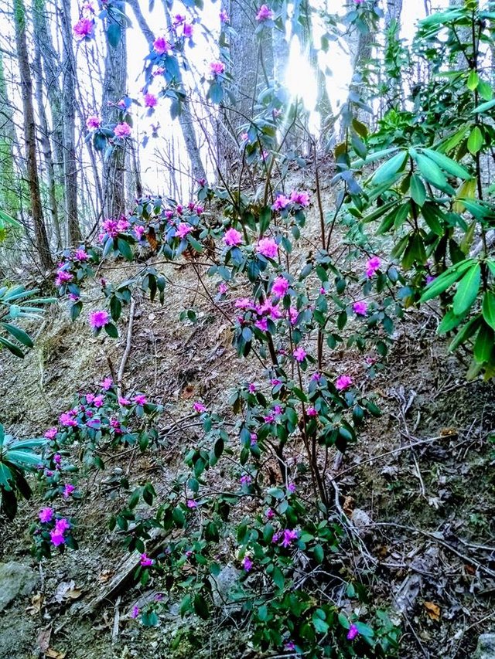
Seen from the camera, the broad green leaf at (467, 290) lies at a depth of 0.94 m.
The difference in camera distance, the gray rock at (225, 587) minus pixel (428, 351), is -0.25 m.
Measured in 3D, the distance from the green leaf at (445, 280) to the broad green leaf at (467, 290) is 0.06 m.
